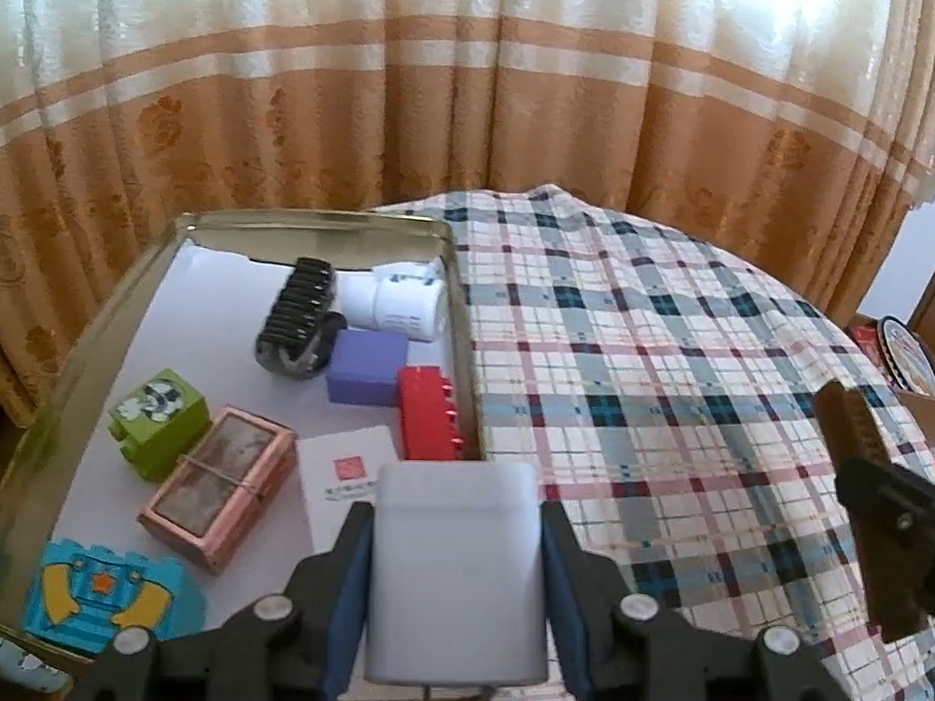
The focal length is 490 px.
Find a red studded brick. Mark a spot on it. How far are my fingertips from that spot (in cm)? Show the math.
Where the fingertips would meet: at (454, 519), depth: about 13.1 cm
Red studded brick: at (428, 412), depth: about 20.6 cm
Ahead = object depth - fingertip depth = 20.6 - 13.1 = 7.5 cm
Right of the fingertips: about -1.1 cm
Down from the fingertips: about -2.6 cm
Distance = sqrt(ahead^2 + right^2 + down^2) = sqrt(7.5^2 + (-1.1)^2 + (-2.6)^2) = 8.0 cm
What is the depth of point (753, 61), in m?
0.479
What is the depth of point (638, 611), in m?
0.075
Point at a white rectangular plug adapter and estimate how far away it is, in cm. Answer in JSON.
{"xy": [454, 566], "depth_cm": 9.9}
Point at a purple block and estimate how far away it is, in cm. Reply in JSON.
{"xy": [368, 368], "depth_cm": 23.9}
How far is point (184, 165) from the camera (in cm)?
56.7
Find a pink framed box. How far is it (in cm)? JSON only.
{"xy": [220, 498], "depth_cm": 17.8}
